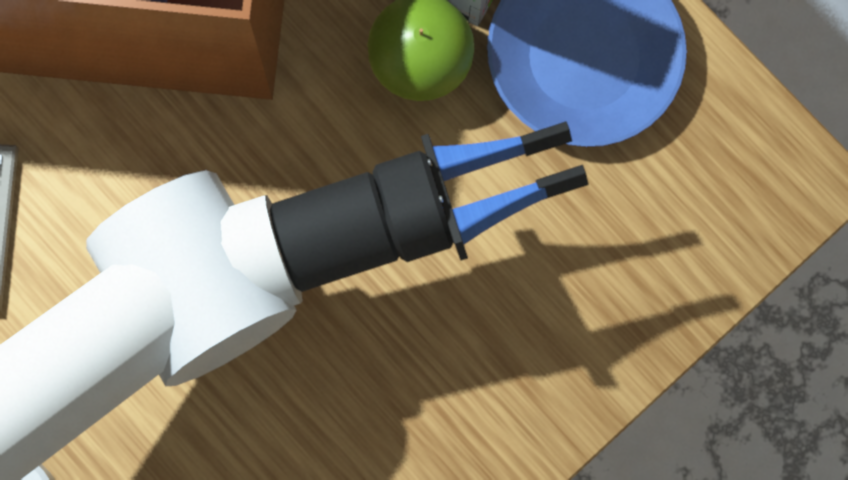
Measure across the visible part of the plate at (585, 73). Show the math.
Physical span ≈ 15.0 cm
Endpoints: (491, 73), (683, 73)
Apparent span = 683 - 491 = 192 px
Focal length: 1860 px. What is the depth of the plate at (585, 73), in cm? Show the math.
Depth = focal length × physical span / apparent span = 1860 × 15.0 / 192 = 145.3 cm
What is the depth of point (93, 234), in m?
1.306
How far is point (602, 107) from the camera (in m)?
1.467
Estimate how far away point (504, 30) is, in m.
1.463
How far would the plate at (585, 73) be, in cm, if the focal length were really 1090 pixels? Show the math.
Depth = focal length × physical span / apparent span = 1090 × 15.0 / 192 = 85.2 cm
